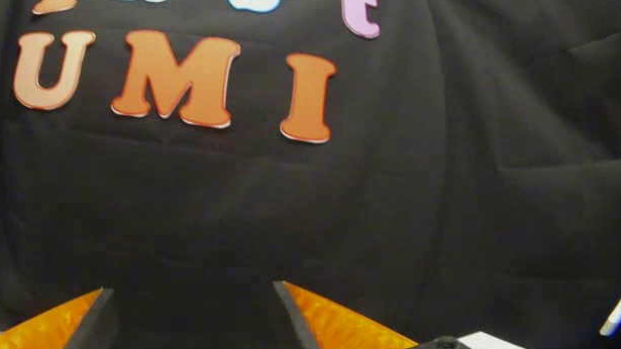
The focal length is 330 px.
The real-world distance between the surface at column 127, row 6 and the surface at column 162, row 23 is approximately 158 mm.
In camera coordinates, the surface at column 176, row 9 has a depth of 879 mm.
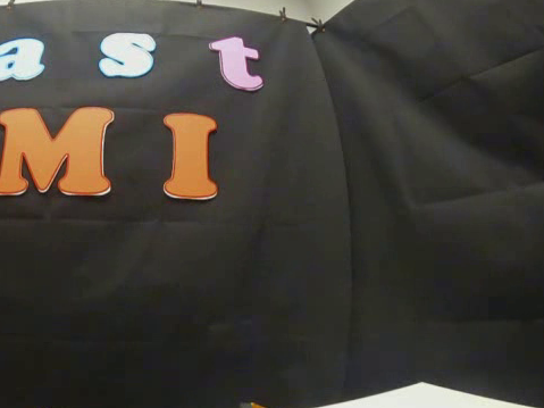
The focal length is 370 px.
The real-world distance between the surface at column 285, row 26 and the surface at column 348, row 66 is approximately 359 mm.
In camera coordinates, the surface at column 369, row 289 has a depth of 1154 mm.
